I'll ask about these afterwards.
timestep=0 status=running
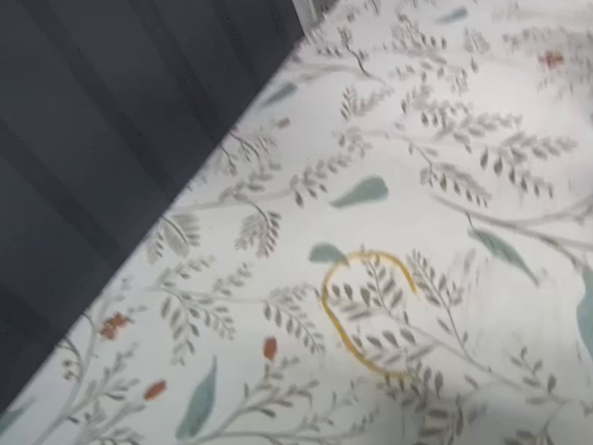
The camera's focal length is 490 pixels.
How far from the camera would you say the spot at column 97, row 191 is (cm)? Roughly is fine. 34 centimetres
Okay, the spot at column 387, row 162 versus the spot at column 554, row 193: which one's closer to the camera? the spot at column 554, row 193
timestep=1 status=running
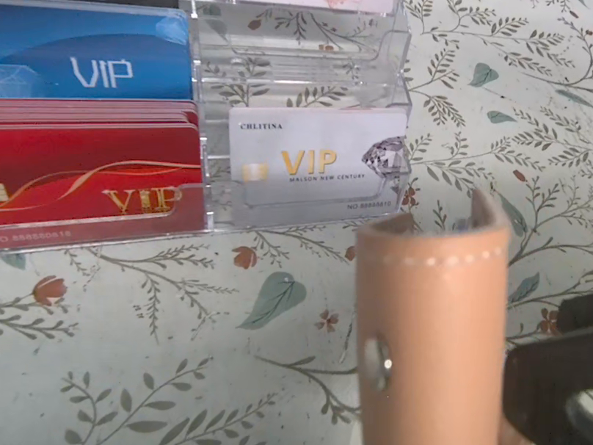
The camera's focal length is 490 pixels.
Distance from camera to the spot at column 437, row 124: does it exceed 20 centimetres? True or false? true
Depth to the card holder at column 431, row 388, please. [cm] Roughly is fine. 6 centimetres
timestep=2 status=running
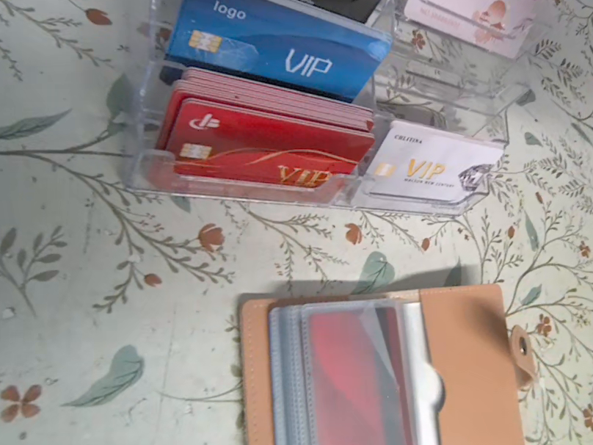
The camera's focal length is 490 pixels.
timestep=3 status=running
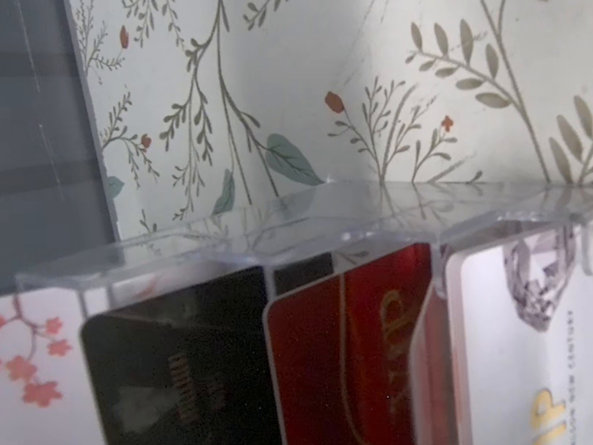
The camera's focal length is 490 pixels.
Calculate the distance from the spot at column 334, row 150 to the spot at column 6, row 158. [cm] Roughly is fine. 21 centimetres
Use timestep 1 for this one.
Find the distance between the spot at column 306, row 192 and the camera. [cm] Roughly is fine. 26 centimetres
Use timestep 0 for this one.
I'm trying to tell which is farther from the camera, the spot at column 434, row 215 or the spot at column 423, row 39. the spot at column 423, row 39
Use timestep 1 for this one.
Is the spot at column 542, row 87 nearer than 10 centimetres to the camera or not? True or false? false
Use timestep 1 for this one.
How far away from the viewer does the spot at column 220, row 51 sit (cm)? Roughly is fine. 24 centimetres
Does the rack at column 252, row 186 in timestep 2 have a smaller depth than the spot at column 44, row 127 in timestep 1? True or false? false
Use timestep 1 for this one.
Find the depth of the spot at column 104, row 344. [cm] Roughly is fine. 23 centimetres
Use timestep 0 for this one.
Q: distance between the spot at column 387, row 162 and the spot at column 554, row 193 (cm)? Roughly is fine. 9 centimetres
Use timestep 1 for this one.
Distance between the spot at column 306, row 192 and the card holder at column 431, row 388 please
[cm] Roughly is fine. 20 centimetres
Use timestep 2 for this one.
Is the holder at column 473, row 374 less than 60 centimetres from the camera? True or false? true
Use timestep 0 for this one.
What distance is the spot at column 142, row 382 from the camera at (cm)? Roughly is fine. 24 centimetres
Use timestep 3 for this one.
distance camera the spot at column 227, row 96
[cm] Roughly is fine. 21 centimetres
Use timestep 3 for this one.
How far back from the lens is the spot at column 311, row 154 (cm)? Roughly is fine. 19 centimetres
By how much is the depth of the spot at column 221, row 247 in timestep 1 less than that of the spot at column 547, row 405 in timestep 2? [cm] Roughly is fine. 6 centimetres
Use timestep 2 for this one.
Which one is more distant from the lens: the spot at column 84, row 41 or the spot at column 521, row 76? the spot at column 521, row 76
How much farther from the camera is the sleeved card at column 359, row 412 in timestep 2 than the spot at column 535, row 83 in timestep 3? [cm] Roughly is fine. 11 centimetres
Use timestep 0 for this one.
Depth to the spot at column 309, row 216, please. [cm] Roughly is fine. 26 centimetres
